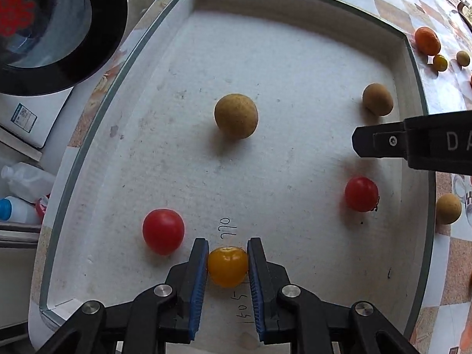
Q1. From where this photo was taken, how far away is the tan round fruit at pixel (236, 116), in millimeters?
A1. 128 mm or so.

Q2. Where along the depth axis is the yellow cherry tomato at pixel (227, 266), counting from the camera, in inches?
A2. That's 4.4 in.

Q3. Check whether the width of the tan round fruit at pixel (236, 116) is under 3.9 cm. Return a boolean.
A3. True

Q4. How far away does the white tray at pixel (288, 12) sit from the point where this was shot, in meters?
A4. It's roughly 0.181 m from the lens.

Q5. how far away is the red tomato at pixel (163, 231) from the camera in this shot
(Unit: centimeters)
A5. 11.6 cm.

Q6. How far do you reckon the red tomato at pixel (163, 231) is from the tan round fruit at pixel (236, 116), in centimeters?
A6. Somewhere around 7.2 cm.

